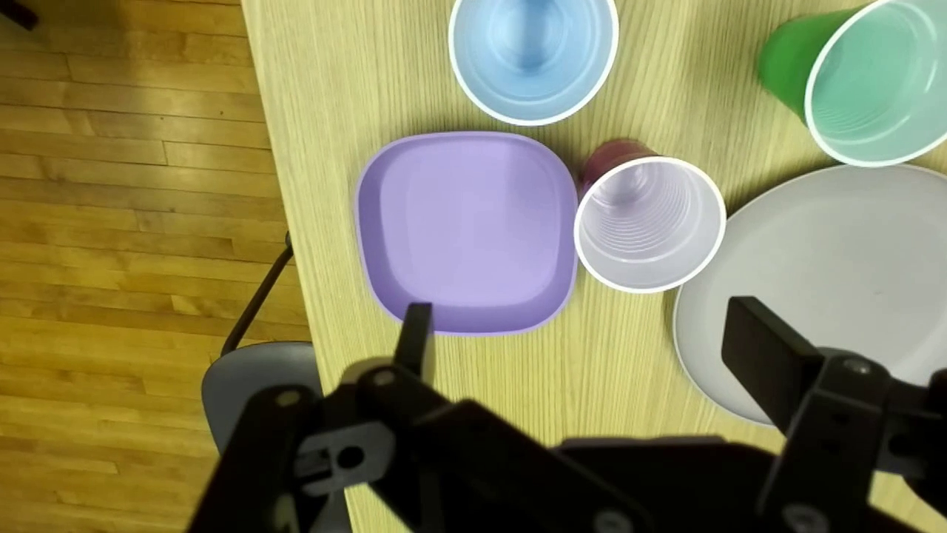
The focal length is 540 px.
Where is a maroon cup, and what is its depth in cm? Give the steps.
Pixel: (647, 229)
Opposite edges: (617, 289), (672, 157)
Span in pixels = sqrt((672 - 617)**2 + (289 - 157)**2) = 143 px
Actual span ~ 10.6 cm
Depth = focal length * actual span / span in pixels = 540 * 10.6 / 143 = 40.0 cm
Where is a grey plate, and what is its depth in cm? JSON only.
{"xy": [828, 275], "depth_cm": 46.1}
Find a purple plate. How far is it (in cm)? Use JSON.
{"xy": [466, 223], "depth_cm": 47.4}
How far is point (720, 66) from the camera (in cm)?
40.2
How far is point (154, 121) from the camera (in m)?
1.291
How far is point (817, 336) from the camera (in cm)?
48.8
